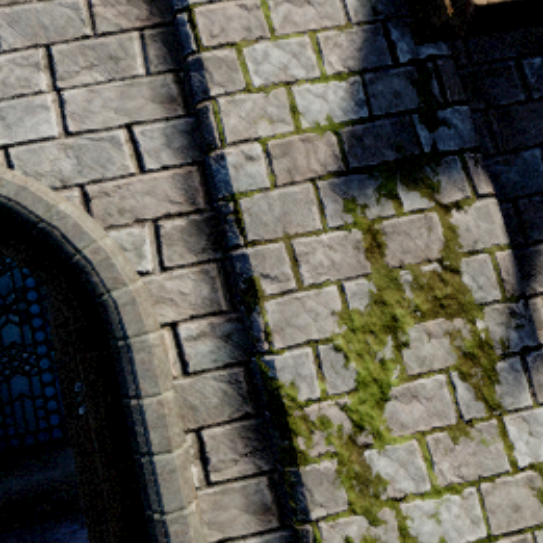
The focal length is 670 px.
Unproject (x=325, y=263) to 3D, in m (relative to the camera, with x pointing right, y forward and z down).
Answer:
(0.17, 2.49, -0.04)

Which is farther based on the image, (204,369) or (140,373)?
(204,369)

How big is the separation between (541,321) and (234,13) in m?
1.70

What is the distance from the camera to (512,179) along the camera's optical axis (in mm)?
2959

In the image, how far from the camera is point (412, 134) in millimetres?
2616

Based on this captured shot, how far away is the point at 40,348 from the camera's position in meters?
7.95

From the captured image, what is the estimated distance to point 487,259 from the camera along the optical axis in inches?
105

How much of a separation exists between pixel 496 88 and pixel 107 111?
164cm

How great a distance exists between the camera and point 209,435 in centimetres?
244

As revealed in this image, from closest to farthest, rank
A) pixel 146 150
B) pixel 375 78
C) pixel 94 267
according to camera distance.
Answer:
pixel 94 267 < pixel 146 150 < pixel 375 78

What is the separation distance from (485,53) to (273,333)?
155 cm

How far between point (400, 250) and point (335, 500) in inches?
34.8

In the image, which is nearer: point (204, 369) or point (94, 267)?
point (94, 267)

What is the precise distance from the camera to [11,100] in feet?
7.54

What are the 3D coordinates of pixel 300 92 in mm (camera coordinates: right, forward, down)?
(98, 2504, -676)

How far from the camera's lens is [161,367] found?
2300 mm

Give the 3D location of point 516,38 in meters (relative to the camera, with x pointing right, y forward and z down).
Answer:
(1.01, 3.02, -1.01)

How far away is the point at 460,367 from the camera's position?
2.60 m

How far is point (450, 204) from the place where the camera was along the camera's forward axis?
264 centimetres

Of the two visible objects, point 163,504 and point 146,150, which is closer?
point 163,504

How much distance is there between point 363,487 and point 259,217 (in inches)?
38.1

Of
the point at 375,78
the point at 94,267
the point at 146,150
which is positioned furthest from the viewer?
the point at 375,78

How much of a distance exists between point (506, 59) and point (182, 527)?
2267 mm
